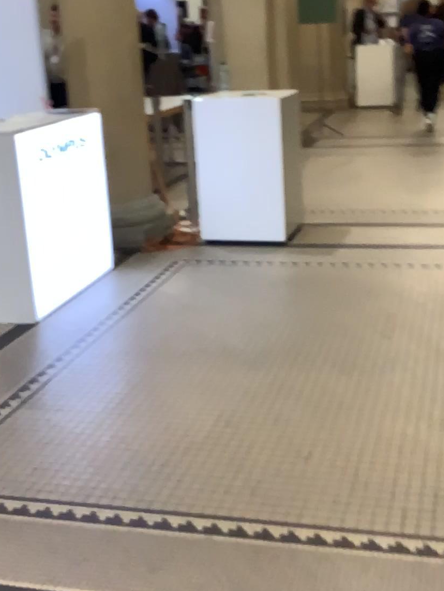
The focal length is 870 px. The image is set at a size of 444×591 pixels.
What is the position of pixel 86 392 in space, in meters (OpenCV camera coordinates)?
(-0.57, 0.40, 3.75)

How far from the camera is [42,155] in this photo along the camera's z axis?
462 cm

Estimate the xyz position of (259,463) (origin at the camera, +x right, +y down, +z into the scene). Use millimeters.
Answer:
(131, 579, 3055)

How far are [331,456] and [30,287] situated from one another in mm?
2125

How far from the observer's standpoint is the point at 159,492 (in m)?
2.92

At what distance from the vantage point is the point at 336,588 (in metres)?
2.39

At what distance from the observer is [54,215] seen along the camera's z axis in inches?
188

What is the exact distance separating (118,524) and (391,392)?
1302mm

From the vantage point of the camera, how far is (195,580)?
247cm

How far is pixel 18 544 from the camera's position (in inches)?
107

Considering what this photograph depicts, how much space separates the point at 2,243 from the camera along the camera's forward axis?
451 cm

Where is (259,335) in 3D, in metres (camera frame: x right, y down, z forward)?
(0.18, 0.20, 4.24)

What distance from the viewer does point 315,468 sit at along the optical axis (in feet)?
9.84

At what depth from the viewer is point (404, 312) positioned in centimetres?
440

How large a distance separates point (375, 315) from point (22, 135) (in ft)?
6.64
